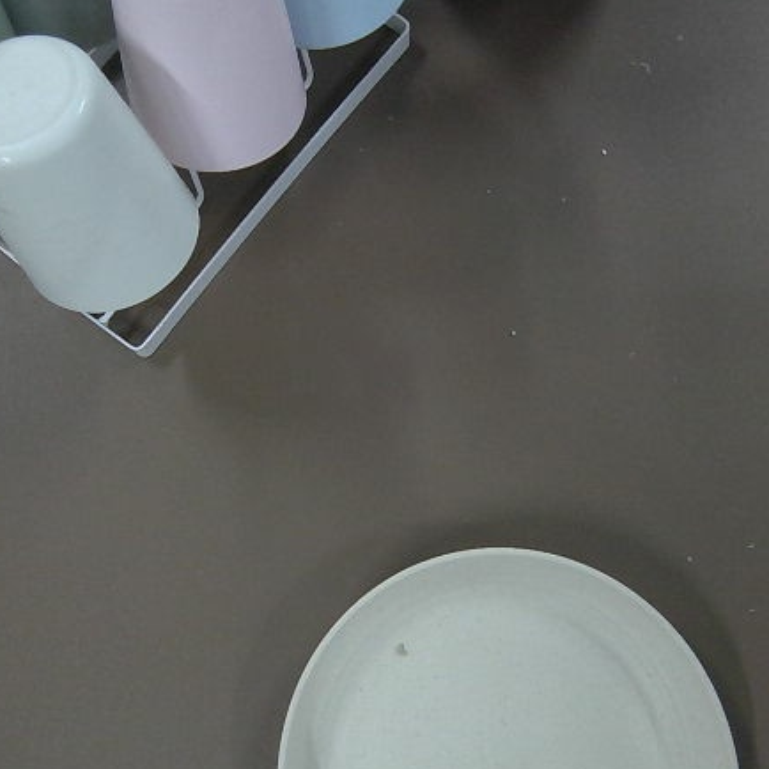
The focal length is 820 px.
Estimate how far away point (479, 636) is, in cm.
39.0
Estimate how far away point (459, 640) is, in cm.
39.0
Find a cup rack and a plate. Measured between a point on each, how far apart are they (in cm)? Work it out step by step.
Cup rack: at (139, 326), depth ~ 42.7 cm
Plate: at (502, 693), depth ~ 38.5 cm
Difference across the image ~ 25.3 cm
Depth difference = 42.7 - 38.5 = 4.2 cm
Total distance = sqrt(difference across the image**2 + depth difference**2) = sqrt(25.3**2 + 4.2**2) = 25.6 cm
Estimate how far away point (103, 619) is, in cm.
40.0
